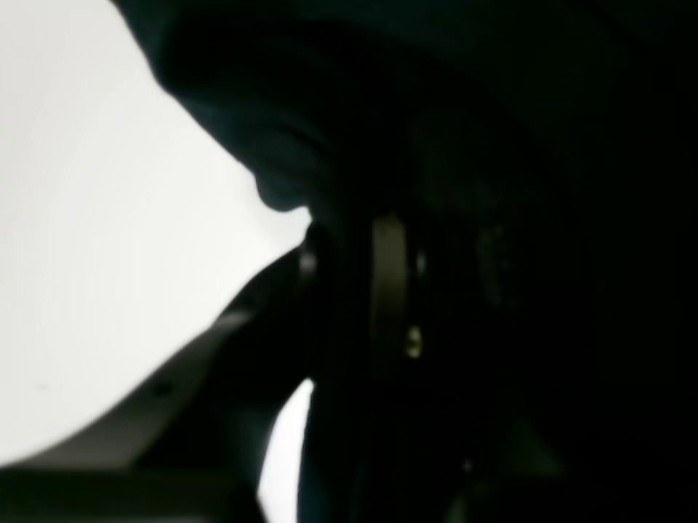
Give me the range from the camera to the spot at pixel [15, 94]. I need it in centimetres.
Close to 15.2 cm.
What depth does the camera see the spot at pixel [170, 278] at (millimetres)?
I'd estimate 131 mm.
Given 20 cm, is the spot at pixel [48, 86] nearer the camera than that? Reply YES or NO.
YES
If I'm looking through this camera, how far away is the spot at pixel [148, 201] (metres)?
Its depth is about 0.130 m.
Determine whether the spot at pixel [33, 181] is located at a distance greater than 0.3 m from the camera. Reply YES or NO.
NO
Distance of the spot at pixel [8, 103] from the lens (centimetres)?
About 15.4 cm.
